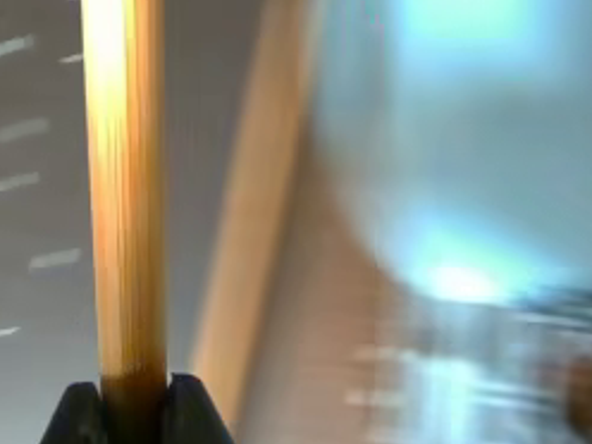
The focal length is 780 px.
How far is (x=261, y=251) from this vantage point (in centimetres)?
31.6

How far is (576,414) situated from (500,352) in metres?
0.033

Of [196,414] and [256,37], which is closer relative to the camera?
[196,414]

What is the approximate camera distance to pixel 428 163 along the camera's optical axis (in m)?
0.318

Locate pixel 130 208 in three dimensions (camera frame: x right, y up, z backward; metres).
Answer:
(-0.018, 0.001, -0.081)

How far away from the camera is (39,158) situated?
315 millimetres

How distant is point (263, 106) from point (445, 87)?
71 millimetres

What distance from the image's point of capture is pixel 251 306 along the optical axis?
31.5cm

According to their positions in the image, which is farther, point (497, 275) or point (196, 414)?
point (497, 275)

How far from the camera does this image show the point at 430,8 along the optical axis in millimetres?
317

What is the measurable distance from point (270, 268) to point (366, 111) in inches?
2.91

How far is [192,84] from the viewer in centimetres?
31.9

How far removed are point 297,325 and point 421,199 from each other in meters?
0.069

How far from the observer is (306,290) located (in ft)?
1.045

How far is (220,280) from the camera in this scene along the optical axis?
1.034ft

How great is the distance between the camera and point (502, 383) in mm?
313

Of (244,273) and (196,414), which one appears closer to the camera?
(196,414)

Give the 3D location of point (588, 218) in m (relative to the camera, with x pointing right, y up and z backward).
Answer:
(0.105, 0.002, -0.314)

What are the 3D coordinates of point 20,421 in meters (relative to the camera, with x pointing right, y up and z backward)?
(-0.113, -0.082, -0.310)

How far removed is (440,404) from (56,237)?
16.4 cm

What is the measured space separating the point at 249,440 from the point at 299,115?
0.130 m
